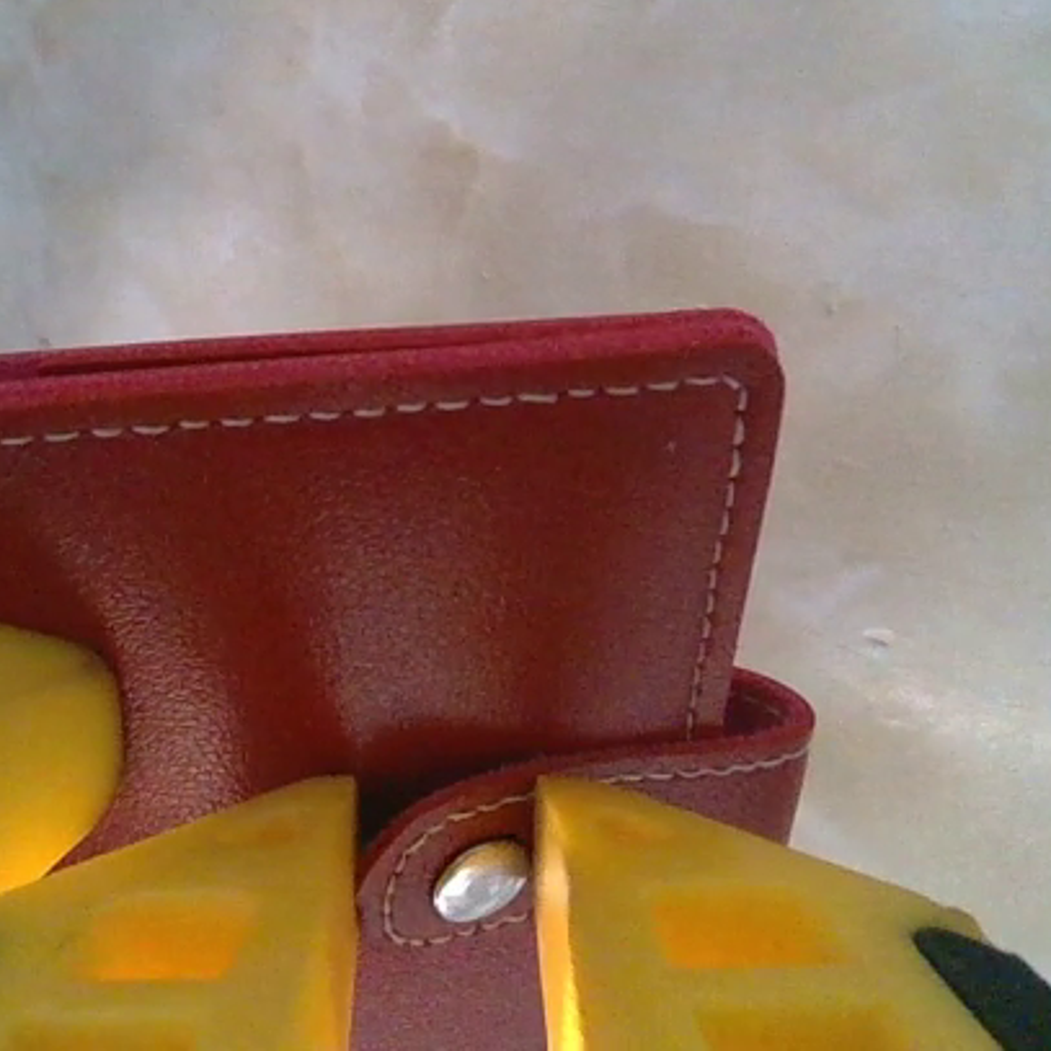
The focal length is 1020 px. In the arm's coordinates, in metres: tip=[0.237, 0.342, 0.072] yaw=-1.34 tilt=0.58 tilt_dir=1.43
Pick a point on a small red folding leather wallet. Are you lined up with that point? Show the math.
Small red folding leather wallet: pixel (429, 561)
Where the gripper would land: (451, 826)
Error right in the picture ~ 0.003 m
Error up in the picture ~ 0.028 m
Picture right, in the arm's axes = (cos(yaw), sin(yaw)) = (cos(-1.34), sin(-1.34)) = (0.229, -0.973)
Picture up, in the arm's axes = (-sin(yaw), cos(yaw)) = (0.973, 0.229)
Move = error right * picture right + error up * picture up = 0.003 * (0.229, -0.973) + 0.028 * (0.973, 0.229) = (0.028, 0.003) m
New position = tip + move = (0.237, 0.342) + (0.028, 0.003) = (0.265, 0.345) m
Length of the move = sqrt(0.028**2 + 0.003**2) = 0.028 m
Lined up (within 0.02 m)? 0.028 >= 0.02, so no
